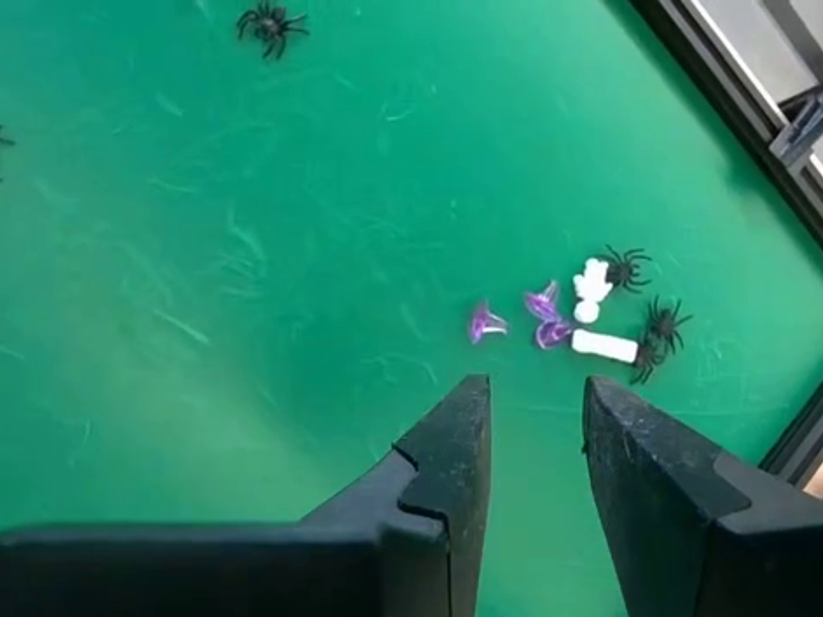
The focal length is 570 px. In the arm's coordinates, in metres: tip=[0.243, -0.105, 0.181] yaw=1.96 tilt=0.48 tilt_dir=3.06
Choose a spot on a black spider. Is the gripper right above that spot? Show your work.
Black spider: pixel (273, 32)
Going straight down, the gripper lands at: (430, 369)
Offset right in the picture ≈ -0.081 m
Offset up in the picture ≈ 0.167 m
Picture right, in the arm's axes = (cos(yaw), sin(yaw)) = (cos(1.96), sin(1.96)) = (-0.379, 0.925)
Picture up, in the arm's axes = (-sin(yaw), cos(yaw)) = (-0.925, -0.379)
Move = offset right × picture right + offset up × picture up = -0.081 × (-0.379, 0.925) + 0.167 × (-0.925, -0.379) = (-0.124, -0.138) m
Goal = tip + move = (0.243, -0.105) + (-0.124, -0.138) = (0.119, -0.243) m
Distance to move = √((-0.124)² + (-0.138)²) = 0.186 m
Lined up (within 0.02 m)? 0.186 ≥ 0.02, so no
